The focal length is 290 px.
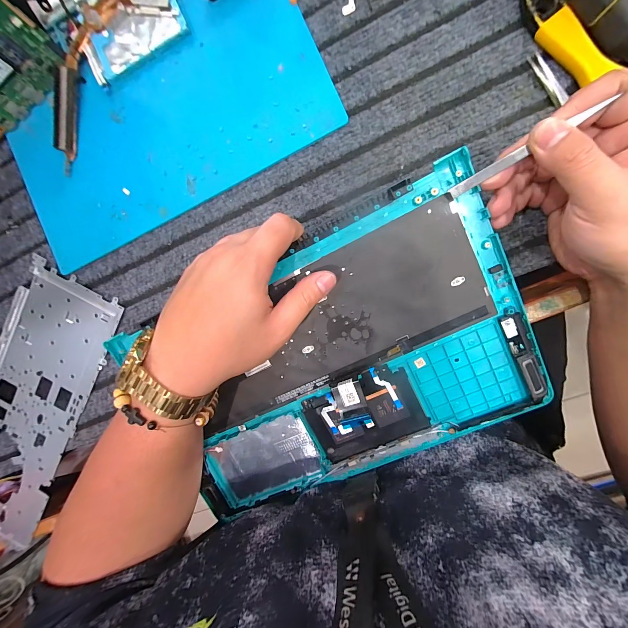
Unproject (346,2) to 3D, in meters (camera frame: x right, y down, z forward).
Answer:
(0.030, -0.289, 0.268)

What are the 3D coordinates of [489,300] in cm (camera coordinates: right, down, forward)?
(14.7, -1.2, 24.2)

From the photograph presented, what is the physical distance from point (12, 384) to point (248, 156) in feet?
1.255

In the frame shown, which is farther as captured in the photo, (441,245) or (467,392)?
(467,392)

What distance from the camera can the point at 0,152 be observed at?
1.109ft

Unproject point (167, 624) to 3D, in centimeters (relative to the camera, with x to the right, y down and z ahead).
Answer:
(-10.2, 21.6, 20.1)

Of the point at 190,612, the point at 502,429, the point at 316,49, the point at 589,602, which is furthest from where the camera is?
the point at 502,429

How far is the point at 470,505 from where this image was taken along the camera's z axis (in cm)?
21.1

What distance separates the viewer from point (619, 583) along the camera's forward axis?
0.524ft

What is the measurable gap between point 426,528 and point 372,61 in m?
0.392

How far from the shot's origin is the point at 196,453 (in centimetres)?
24.7

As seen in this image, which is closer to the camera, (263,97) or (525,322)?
(525,322)

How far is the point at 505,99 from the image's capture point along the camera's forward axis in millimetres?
250

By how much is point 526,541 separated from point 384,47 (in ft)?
1.324

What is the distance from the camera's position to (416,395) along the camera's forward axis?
26.9 centimetres

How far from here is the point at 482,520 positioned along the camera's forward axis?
0.202 meters

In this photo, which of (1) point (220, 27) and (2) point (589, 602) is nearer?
(2) point (589, 602)

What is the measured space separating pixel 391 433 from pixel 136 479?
219 millimetres

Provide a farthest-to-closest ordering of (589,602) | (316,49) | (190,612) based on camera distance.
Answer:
(316,49)
(190,612)
(589,602)

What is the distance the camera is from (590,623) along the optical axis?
0.149 metres

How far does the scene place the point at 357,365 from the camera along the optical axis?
0.265m

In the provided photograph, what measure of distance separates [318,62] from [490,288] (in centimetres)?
26.0

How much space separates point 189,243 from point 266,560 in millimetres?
285
